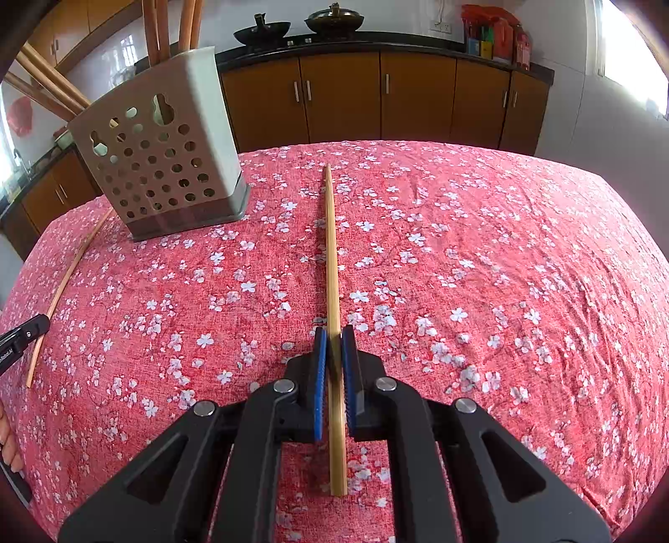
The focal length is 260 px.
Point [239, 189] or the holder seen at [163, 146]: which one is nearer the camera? the holder seen at [163, 146]
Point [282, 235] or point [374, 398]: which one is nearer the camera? point [374, 398]
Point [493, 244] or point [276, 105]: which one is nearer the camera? point [493, 244]
